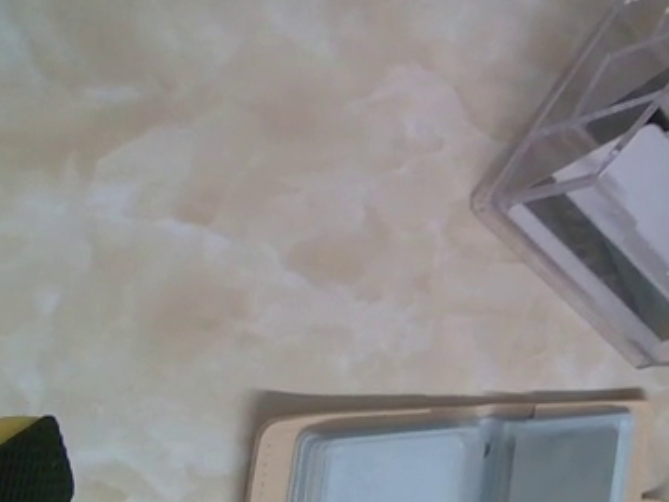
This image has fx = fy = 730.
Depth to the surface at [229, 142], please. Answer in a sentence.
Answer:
The surface at [229, 142] is at a depth of 208 mm.
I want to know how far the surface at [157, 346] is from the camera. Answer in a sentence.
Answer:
The surface at [157, 346] has a depth from the camera of 210 mm.
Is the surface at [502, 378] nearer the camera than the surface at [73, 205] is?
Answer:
no
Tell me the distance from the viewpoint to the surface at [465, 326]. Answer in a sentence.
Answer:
The camera sees the surface at [465, 326] at a depth of 246 mm.
